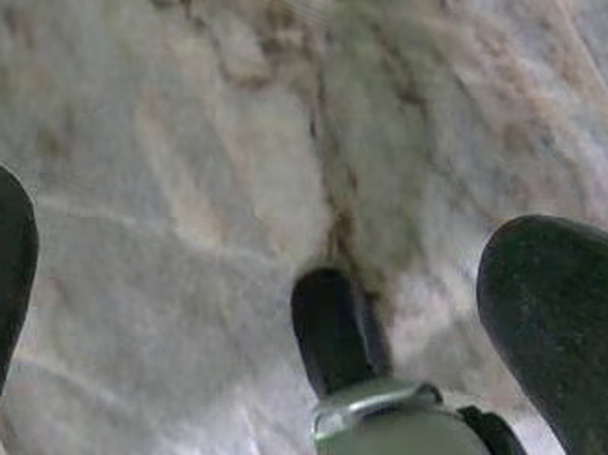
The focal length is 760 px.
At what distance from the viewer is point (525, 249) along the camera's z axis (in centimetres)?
9.9

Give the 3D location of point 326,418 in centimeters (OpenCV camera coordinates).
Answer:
(1.0, 9.4, 37.9)

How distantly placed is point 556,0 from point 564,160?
138mm

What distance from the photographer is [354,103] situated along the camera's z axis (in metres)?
0.67

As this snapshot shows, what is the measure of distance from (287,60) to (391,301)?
231 millimetres

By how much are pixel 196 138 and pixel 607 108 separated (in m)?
0.35

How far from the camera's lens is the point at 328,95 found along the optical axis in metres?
0.67

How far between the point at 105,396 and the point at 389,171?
0.32 meters

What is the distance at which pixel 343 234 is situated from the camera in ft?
2.21

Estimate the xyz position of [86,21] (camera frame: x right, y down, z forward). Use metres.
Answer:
(-0.200, -0.189, 0.671)

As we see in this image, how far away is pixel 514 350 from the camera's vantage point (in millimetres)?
100

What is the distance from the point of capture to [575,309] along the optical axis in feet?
0.28

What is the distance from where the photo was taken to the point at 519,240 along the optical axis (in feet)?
0.33

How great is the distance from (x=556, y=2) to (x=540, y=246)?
24.87 inches

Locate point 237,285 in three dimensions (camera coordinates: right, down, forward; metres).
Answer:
(-0.061, 0.052, 0.675)

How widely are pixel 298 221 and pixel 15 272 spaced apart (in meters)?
0.58

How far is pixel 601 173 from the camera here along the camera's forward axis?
672mm

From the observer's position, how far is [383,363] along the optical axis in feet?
2.20
